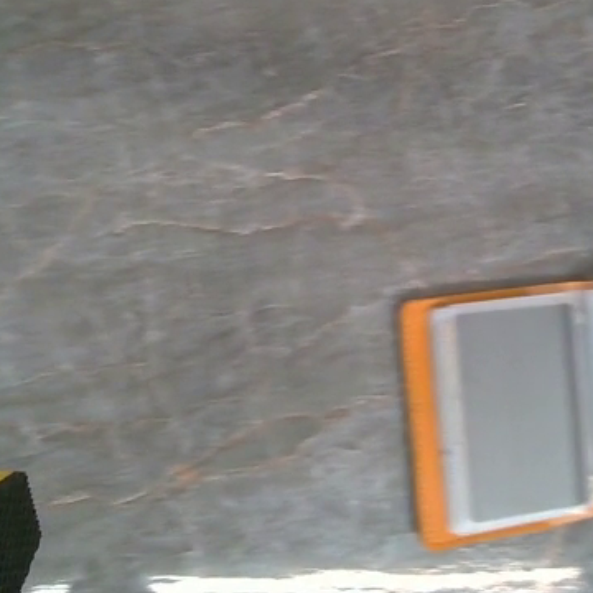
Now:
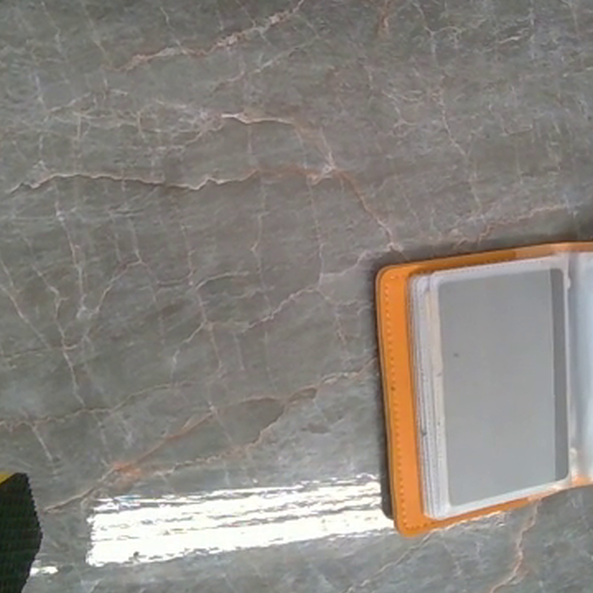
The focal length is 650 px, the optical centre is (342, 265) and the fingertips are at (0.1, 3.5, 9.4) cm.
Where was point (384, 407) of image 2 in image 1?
[409, 427]
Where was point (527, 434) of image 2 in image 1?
[544, 458]
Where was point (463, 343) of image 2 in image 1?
[480, 370]
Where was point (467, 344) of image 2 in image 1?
[484, 371]
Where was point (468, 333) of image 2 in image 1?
[485, 361]
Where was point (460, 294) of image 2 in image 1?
[476, 325]
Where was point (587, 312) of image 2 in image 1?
out of view
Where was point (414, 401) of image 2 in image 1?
[436, 422]
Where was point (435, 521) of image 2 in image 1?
[459, 537]
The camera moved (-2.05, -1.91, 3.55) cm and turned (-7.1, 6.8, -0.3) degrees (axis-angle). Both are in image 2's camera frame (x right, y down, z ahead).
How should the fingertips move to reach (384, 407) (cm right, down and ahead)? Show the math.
Same point in image 1: (409, 427)
Lens distortion: small
Corrected for the turn = (409, 427) rotated by (7.1, -6.8, 0.3) degrees = (330, 343)
Shift in y = 343 − 407 = -64 px
Pixels from centre = 343 − 265 = 78 px
Depth = (focal length × move down − pixels from centre × move ahead) / shift = (650 × (-1.91) − 78 × 3.55) / (-64) = (-1241.5 − 276.9) / (-64) = -1518.4 / (-64) = 23.7 cm
Right of the camera = (x − centre x) × depth / focal length = (384 − 342) × 23.7 / 650 = 1.5 cm
Down from the camera = (y − centre y) × depth / focal length = (407 − 265) × 23.7 / 650 = 5.2 cm
Offset = (right, down, depth) − fingertips = (1.5, 5.2, 23.7) − (0.1, 3.5, 9.4) = (1.4, 1.7, 14.3) cm
Between the fingers? no
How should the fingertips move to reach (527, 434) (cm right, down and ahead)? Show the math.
Same point in image 1: (544, 458)
Lens distortion: small
Corrected for the turn = (544, 458) rotated by (7.1, -6.8, 0.3) degrees = (457, 370)
Shift in x = 457 − 527 = -70 px
Pixels from centre = 457 − 342 = 115 px
Depth = (focal length × move right − pixels from centre × move ahead) / shift = (650 × (-2.05) − 115 × 3.55) / (-70) = (-1332.5 − 408.25) / (-70) = -1740.75 / (-70) = 24.9 cm
Right of the camera = (x − centre x) × depth / focal length = (527 − 342) × 24.9 / 650 = 7.1 cm
Down from the camera = (y − centre y) × depth / focal length = (434 − 265) × 24.9 / 650 = 6.5 cm
Offset = (right, down, depth) − fingertips = (7.1, 6.5, 24.9) − (0.1, 3.5, 9.4) = (7.0, 3.0, 15.5) cm
Between the fingers? no
